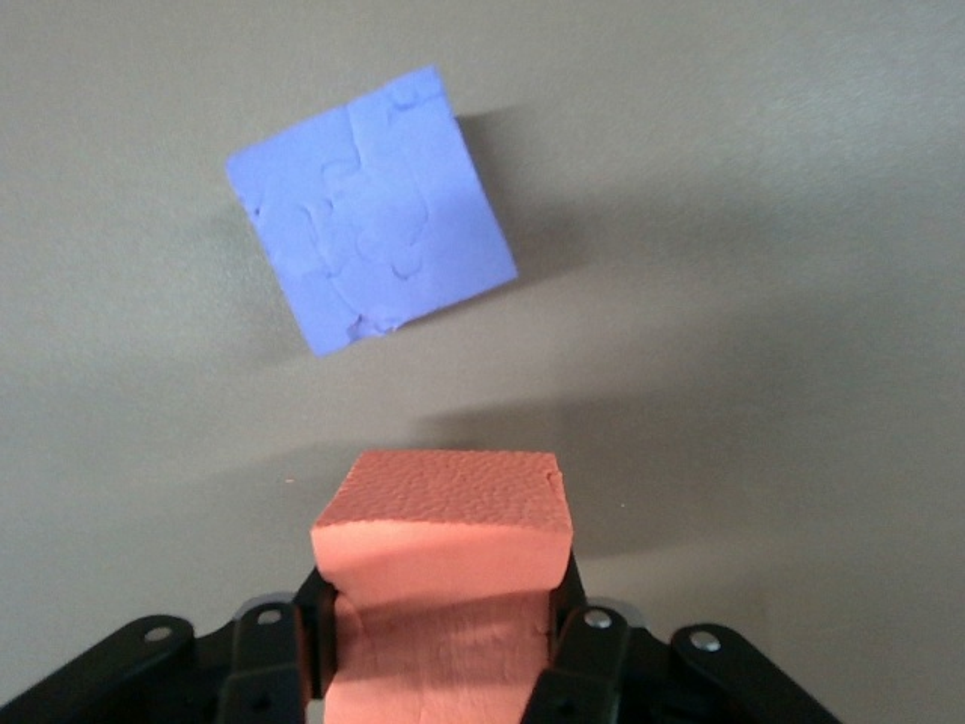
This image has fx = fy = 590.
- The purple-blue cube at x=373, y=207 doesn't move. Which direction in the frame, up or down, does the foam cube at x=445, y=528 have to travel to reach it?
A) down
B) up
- B) up
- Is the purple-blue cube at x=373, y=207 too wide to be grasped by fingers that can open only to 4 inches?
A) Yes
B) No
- B) No
